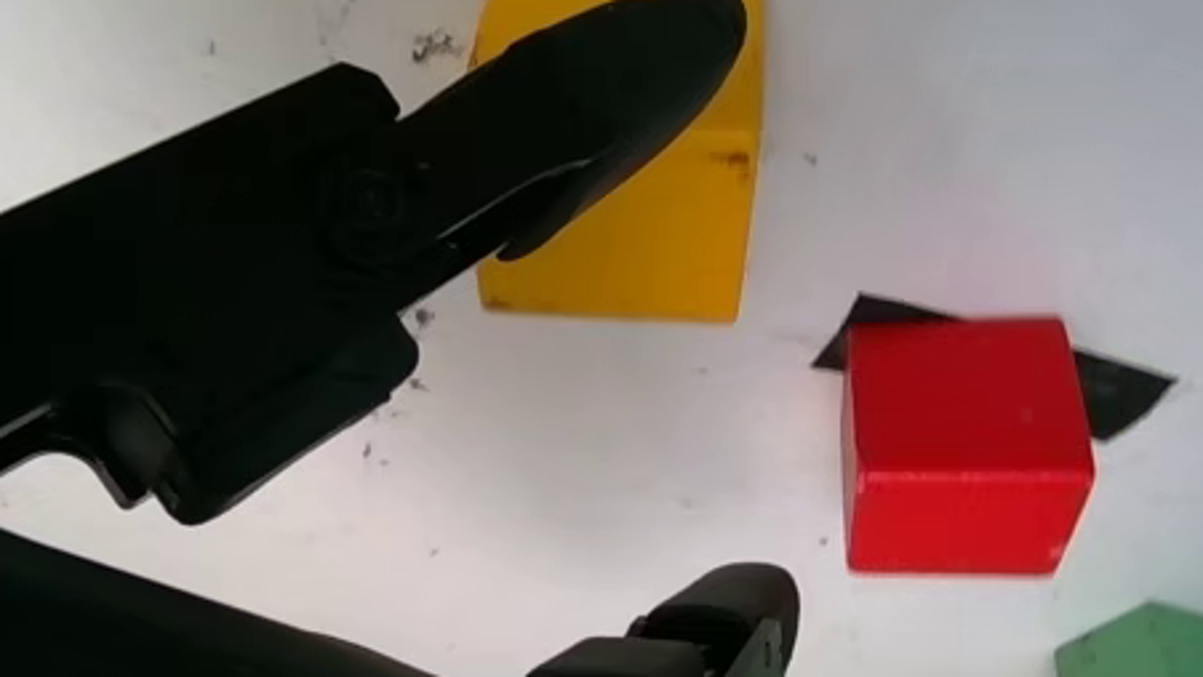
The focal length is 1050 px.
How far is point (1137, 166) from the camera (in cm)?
21.5
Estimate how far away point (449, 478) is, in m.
0.349
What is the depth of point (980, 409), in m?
0.236
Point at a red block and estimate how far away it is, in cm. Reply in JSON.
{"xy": [964, 446], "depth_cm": 23.1}
